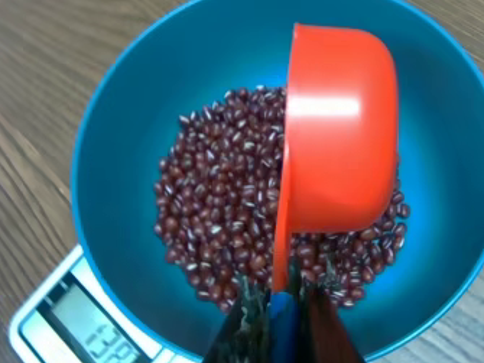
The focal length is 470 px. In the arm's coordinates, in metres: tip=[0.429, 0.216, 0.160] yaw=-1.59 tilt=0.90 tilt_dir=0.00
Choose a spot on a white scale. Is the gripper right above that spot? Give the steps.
White scale: pixel (93, 357)
Where the gripper would land: (305, 348)
Gap right in the picture ≈ -0.105 m
Gap up in the picture ≈ -0.006 m
Picture right, in the arm's axes = (cos(yaw), sin(yaw)) = (cos(-1.59), sin(-1.59)) = (-0.019, -1.000)
Picture up, in the arm's axes = (-sin(yaw), cos(yaw)) = (1.000, -0.019)
Move = gap right × picture right + gap up × picture up = -0.105 × (-0.019, -1.000) + (-0.006) × (1.000, -0.019) = (-0.004, 0.105) m
Goal = tip + move = (0.429, 0.216) + (-0.004, 0.105) = (0.425, 0.321) m
Length of the move = √((-0.004)² + 0.105²) = 0.105 m
Lined up (within 0.02 m)? 0.105 ≥ 0.02, so no
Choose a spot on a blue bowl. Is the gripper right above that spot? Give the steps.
Blue bowl: pixel (211, 49)
Where the gripper would land: (305, 348)
Gap right in the picture ≈ -0.047 m
Gap up in the picture ≈ 0.134 m
Picture right, in the arm's axes = (cos(yaw), sin(yaw)) = (cos(-1.59), sin(-1.59)) = (-0.019, -1.000)
Picture up, in the arm's axes = (-sin(yaw), cos(yaw)) = (1.000, -0.019)
Move = gap right × picture right + gap up × picture up = -0.047 × (-0.019, -1.000) + 0.134 × (1.000, -0.019) = (0.135, 0.044) m
Goal = tip + move = (0.429, 0.216) + (0.135, 0.044) = (0.564, 0.260) m
Length of the move = √(0.135² + 0.044²) = 0.142 m
Lined up (within 0.02 m)? 0.142 ≥ 0.02, so no
